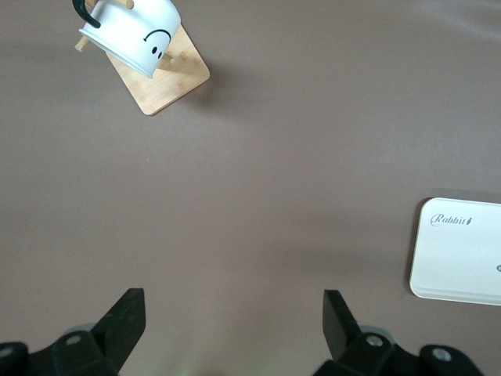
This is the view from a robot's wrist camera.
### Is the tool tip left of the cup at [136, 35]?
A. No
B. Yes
A.

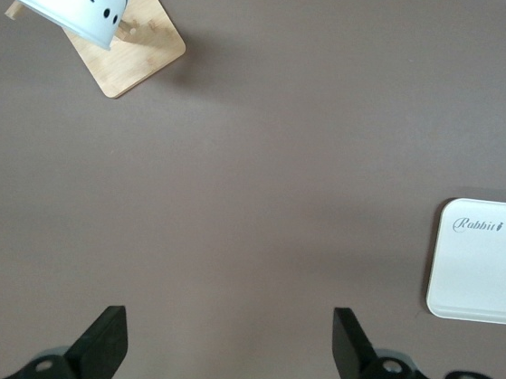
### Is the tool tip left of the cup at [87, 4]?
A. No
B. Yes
A.

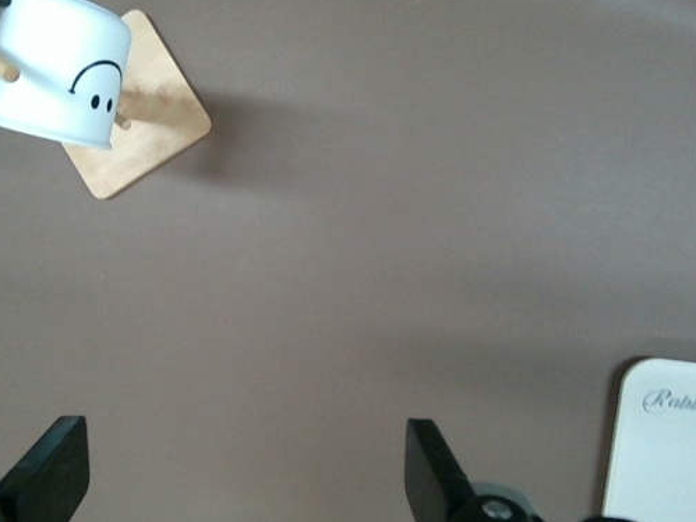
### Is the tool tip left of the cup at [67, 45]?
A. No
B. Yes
A.

